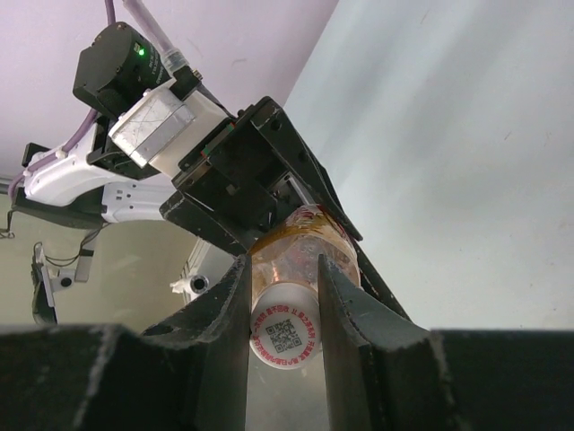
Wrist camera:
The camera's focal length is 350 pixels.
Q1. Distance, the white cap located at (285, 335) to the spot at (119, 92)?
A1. roughly 21.1 centimeters

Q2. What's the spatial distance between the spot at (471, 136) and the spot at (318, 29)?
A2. roughly 47.3 centimeters

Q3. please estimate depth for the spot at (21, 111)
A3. roughly 67.4 centimeters

